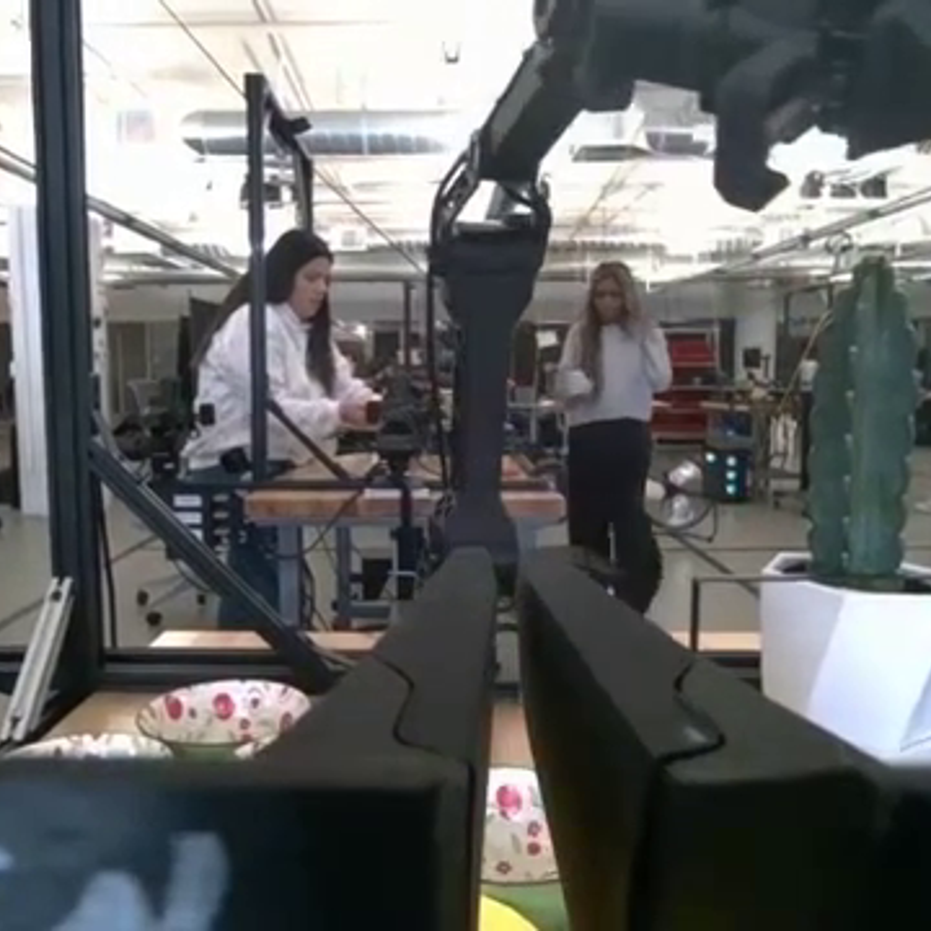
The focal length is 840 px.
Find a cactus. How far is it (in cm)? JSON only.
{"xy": [865, 412], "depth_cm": 56.0}
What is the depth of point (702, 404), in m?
4.32
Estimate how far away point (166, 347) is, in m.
4.11
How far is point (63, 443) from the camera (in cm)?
72.3
